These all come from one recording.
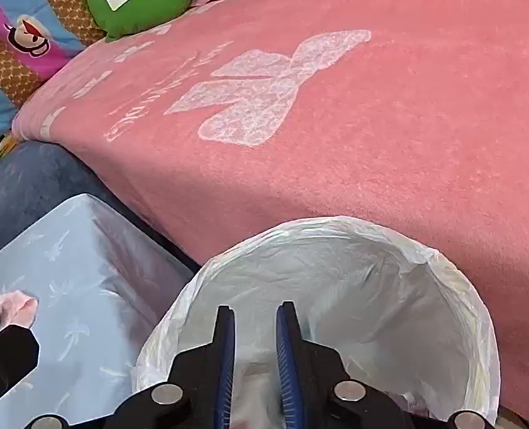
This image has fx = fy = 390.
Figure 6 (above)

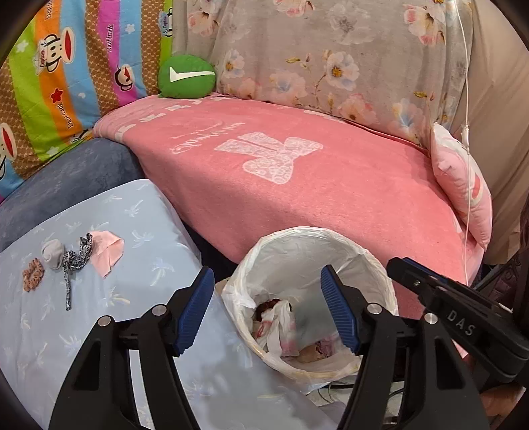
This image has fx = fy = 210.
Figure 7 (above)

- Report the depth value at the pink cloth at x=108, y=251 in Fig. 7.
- 28.0 centimetres.
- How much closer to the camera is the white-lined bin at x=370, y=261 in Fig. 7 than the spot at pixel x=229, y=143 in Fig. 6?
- 9.5 centimetres.
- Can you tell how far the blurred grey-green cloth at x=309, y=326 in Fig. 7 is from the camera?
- 38.2 centimetres.
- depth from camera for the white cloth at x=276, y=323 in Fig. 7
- 38.3 centimetres.
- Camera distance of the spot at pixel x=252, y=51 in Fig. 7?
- 78.1 centimetres.
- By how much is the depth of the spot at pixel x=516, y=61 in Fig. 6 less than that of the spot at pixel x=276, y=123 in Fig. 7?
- 34.7 centimetres.
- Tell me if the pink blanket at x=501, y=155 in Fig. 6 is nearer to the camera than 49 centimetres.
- Yes.
